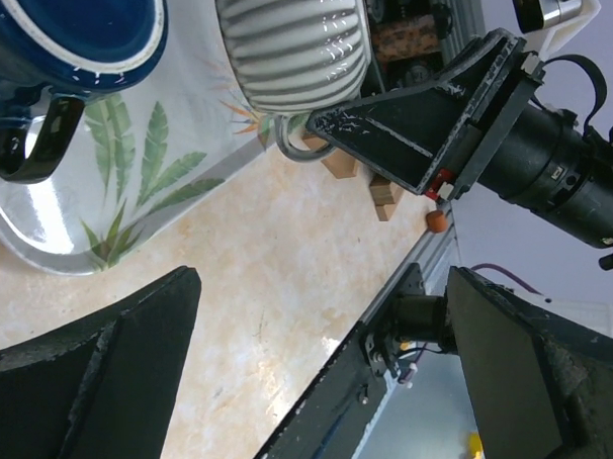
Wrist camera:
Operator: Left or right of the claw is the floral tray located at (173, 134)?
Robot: Left
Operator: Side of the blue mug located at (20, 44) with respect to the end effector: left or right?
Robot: Left
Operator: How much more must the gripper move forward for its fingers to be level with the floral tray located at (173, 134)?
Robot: 16.6 cm
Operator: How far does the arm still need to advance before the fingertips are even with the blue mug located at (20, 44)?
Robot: 6.9 cm
